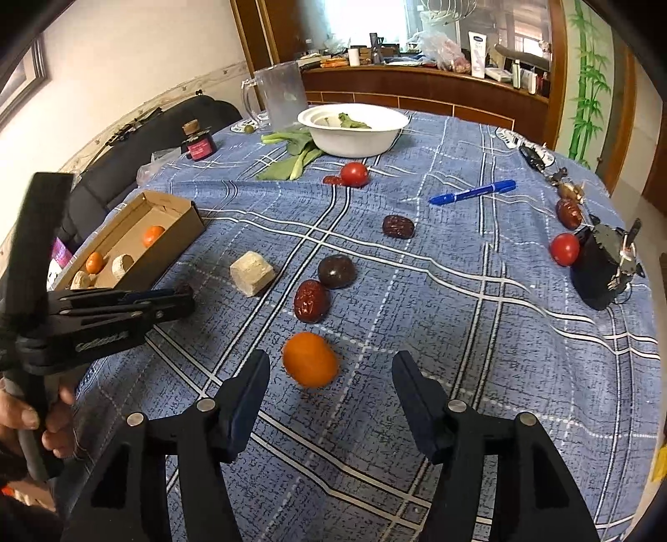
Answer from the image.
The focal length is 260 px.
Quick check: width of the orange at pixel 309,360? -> 0.027 m.
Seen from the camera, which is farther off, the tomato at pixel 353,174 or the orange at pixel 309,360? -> The tomato.
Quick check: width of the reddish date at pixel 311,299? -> 0.024 m.
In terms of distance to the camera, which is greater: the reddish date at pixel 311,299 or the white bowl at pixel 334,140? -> The white bowl.
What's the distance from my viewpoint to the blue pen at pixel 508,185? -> 0.236 m.
